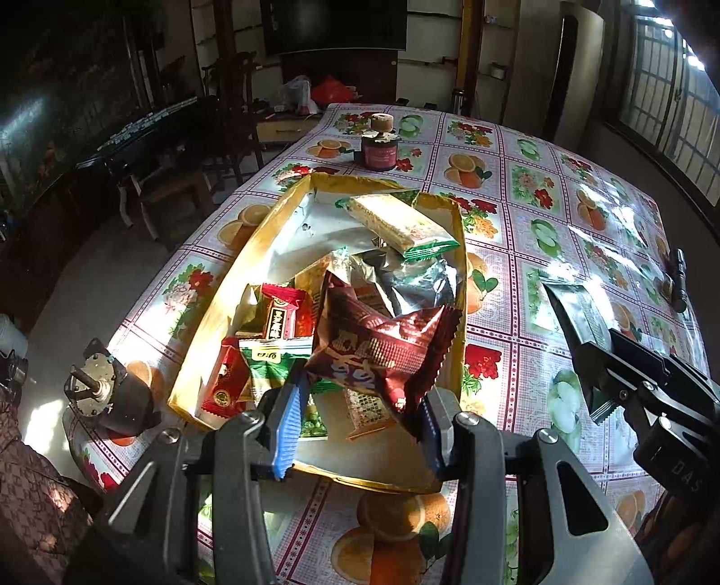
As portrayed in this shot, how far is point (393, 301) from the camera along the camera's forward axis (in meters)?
0.18

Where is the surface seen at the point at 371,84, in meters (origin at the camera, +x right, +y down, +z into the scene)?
(0.115, -1.767, 1.811)

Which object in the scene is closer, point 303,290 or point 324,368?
point 324,368

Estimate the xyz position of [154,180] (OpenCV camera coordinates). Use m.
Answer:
(-1.084, -0.623, 1.086)

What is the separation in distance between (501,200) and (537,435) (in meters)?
0.39

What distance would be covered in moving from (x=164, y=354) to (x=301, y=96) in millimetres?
2245

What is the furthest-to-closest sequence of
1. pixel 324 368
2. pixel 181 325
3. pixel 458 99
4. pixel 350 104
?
pixel 458 99 → pixel 350 104 → pixel 181 325 → pixel 324 368

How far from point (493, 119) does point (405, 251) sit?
7.443 feet

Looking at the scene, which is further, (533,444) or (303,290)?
(303,290)

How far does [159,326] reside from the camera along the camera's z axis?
0.724ft

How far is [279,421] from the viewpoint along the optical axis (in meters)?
0.07

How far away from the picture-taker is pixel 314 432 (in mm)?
159

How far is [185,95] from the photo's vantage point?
1966 mm

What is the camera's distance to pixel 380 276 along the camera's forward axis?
19.7 cm

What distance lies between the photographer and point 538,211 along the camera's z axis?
34.7 cm

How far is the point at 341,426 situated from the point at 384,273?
11.3 centimetres

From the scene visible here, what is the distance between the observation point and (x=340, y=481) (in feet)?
0.41
